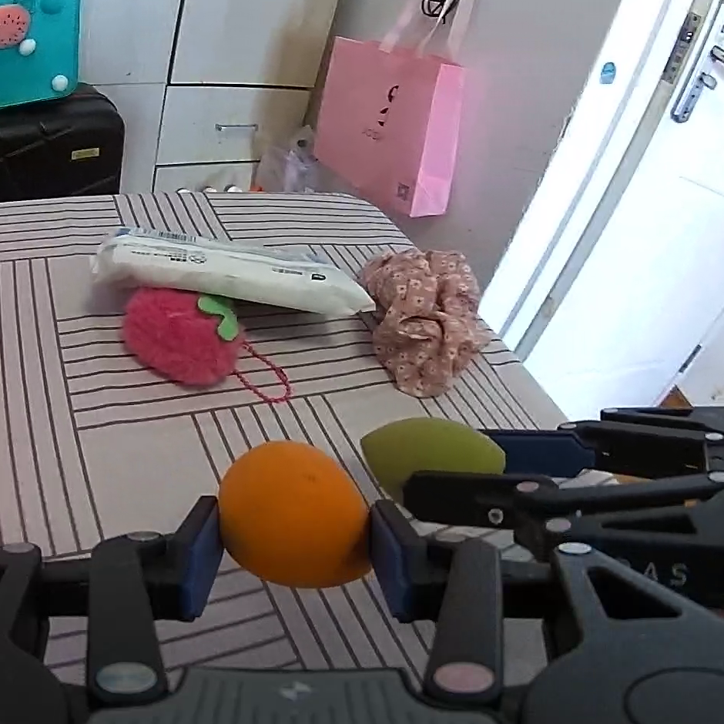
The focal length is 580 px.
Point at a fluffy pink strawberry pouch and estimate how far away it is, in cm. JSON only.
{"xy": [179, 338], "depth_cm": 25.0}
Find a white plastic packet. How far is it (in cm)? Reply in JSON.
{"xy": [226, 276], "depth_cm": 25.8}
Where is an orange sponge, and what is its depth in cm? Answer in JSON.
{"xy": [293, 536], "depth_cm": 12.6}
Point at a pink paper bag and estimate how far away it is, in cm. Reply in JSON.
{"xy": [389, 122], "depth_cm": 85.6}
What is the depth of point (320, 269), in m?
0.284
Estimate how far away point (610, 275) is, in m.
0.871
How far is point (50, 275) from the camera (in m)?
0.300
